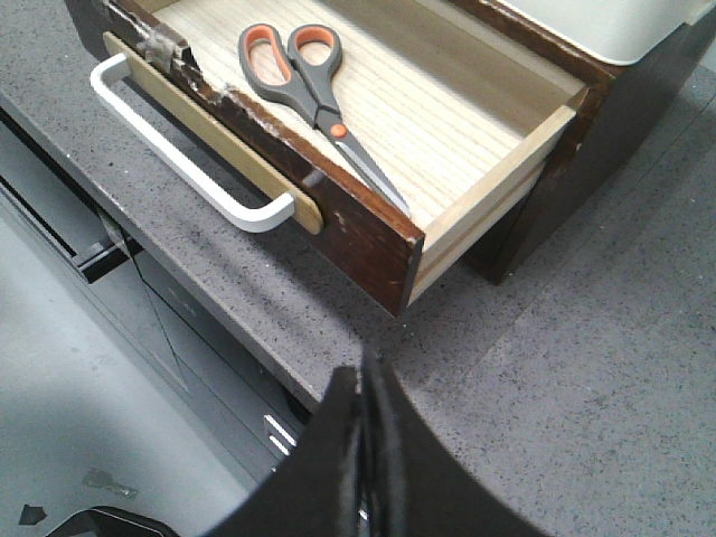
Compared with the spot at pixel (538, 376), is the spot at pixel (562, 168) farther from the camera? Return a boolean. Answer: False
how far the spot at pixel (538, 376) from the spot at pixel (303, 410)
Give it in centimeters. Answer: 20.1
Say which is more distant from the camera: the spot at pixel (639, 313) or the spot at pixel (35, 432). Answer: spot at pixel (35, 432)
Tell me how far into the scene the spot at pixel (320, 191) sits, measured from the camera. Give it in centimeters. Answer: 28.1
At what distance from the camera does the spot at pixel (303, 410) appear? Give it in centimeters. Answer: 48.5
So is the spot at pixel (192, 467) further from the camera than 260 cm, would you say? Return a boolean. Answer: False
